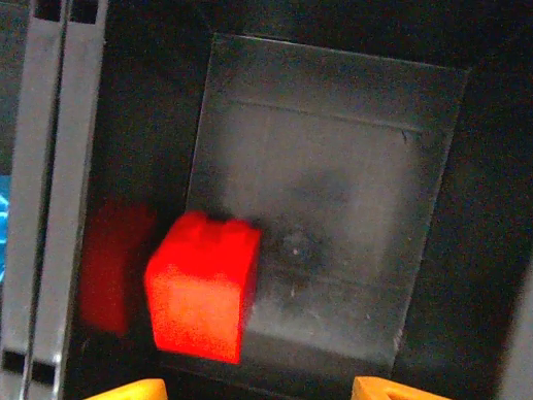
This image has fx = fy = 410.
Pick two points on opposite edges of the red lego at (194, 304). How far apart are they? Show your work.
Physical size ≈ 5.0 cm
Opposite edges: (185, 354), (211, 220)
Size in pixels = √((211 − 185)² + (354 − 220)²) = 136 px
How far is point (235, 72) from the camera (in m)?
0.158
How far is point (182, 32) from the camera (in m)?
0.129
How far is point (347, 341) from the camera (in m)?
0.167
